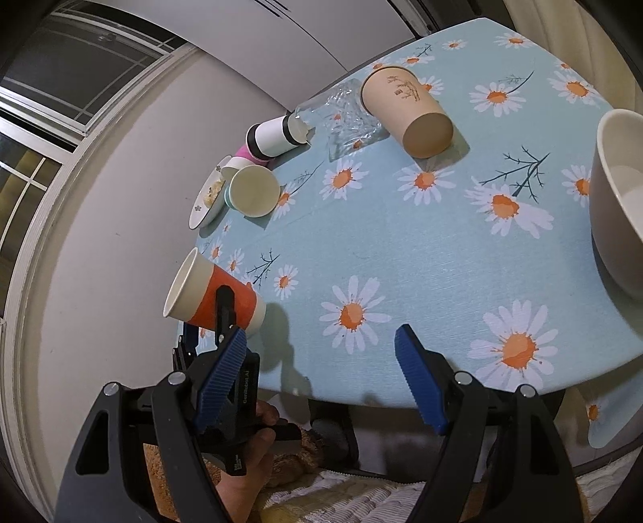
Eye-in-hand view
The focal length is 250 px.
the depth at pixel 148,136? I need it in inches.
about 28.5 in

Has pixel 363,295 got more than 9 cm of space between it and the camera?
yep

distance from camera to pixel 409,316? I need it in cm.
about 16.7 cm

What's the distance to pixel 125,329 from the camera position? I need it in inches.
about 22.8 in

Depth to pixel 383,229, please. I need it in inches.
about 8.2 in

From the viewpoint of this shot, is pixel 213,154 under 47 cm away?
nope

